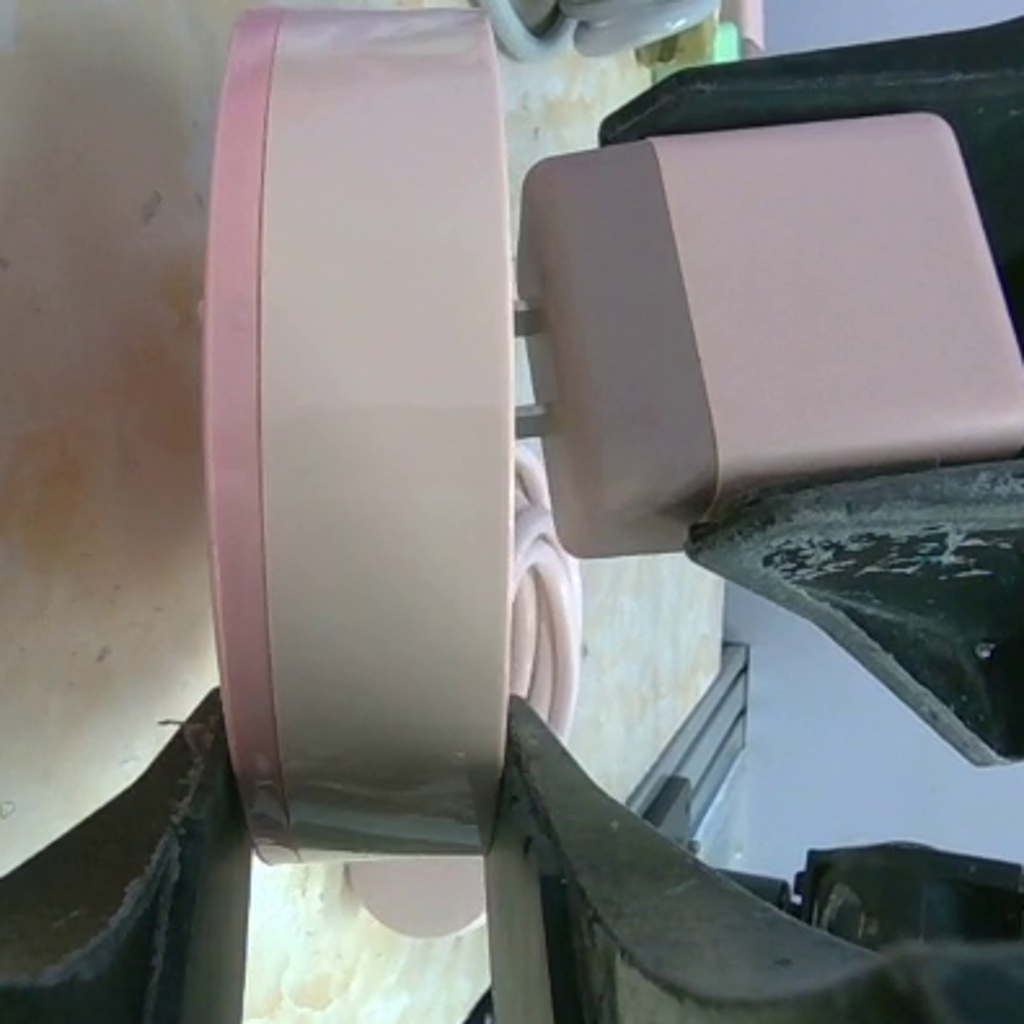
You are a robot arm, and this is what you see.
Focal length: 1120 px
To reach the pink two-port USB plug, which vertical direction in the picture must the round pink socket travel? Format: JSON Answer: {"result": "up"}
Where is the pink two-port USB plug relative to the round pink socket in the image, left or right? Format: JSON Answer: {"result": "right"}
Would the gripper, opening to 11 centimetres, be too small for the pink two-port USB plug? Format: JSON Answer: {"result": false}
